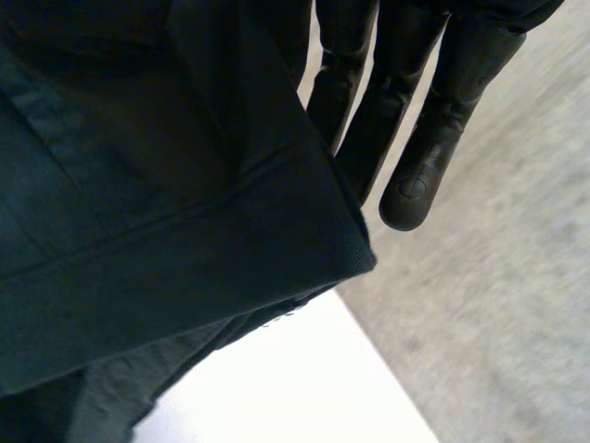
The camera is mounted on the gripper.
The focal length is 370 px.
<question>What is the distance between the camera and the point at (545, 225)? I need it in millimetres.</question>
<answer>I'd estimate 591 millimetres.</answer>
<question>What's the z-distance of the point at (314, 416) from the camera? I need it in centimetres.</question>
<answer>Approximately 54.5 centimetres.</answer>
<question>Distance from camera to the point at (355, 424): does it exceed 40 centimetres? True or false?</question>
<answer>True.</answer>
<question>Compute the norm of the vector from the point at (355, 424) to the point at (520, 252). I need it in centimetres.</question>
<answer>Just about 39.1 centimetres.</answer>
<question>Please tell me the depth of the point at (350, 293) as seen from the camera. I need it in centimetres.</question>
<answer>About 77.9 centimetres from the camera.</answer>
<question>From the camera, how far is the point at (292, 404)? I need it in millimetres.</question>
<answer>The depth is 538 millimetres.</answer>
